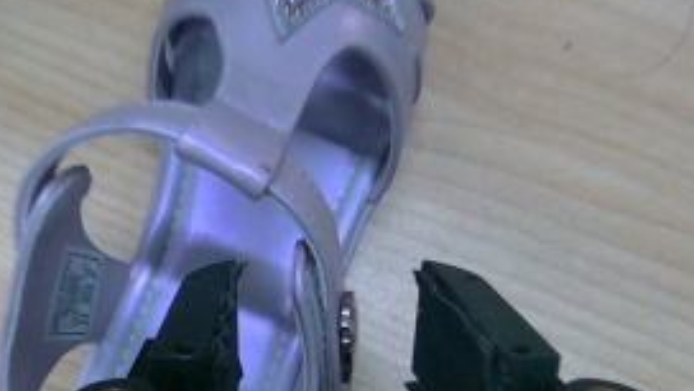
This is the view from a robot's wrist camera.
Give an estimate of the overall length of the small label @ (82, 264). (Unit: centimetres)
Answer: My estimate is 2.0 centimetres.
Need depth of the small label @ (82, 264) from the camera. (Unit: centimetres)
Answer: I'd estimate 11.9 centimetres.
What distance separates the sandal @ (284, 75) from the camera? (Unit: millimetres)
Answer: Estimated at 112 millimetres.
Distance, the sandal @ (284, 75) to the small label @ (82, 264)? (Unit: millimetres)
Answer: I get 58 millimetres.
